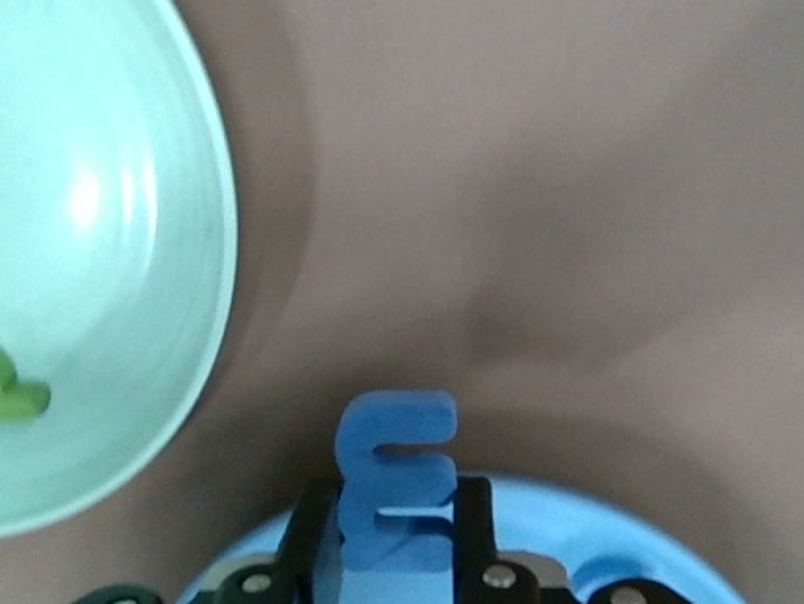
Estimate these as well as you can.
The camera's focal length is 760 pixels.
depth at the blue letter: 14.8 cm.
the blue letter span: 3.8 cm.
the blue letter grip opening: 2.3 cm.
